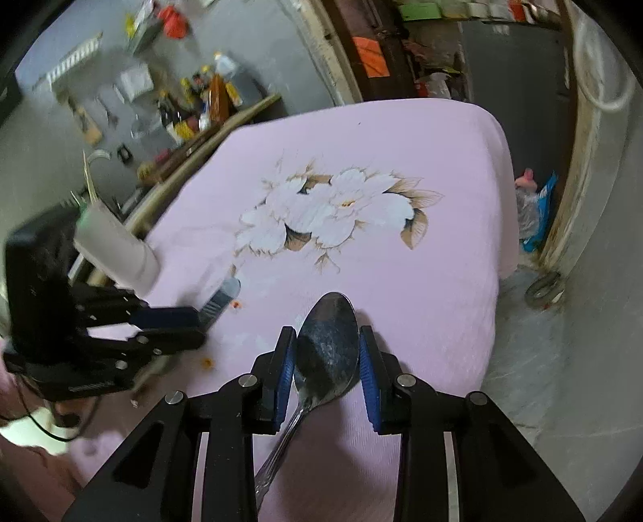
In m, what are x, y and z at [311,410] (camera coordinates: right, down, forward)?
(-0.006, 0.068, 0.108)

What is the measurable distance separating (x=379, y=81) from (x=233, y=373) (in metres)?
1.551

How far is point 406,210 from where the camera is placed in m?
0.164

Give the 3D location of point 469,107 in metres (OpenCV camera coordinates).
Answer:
(0.169, -0.189, 0.201)

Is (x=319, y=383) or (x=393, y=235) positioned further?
(x=393, y=235)

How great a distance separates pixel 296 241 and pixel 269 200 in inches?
3.24

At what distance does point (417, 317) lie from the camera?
120 millimetres

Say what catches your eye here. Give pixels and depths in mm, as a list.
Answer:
- spoon (328, 349): 111 mm
- cloth (422, 281): 131 mm

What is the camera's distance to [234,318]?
16.4cm

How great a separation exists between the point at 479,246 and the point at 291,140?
0.952ft

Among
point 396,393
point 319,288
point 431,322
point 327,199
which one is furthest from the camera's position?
point 327,199

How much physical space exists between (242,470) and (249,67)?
0.949m

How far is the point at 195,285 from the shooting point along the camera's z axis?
8.22 inches

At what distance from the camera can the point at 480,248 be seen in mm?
126

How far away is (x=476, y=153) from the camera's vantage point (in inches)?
6.51

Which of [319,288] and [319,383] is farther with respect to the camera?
[319,288]

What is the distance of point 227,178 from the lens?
1.078 feet

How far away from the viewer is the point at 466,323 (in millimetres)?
110
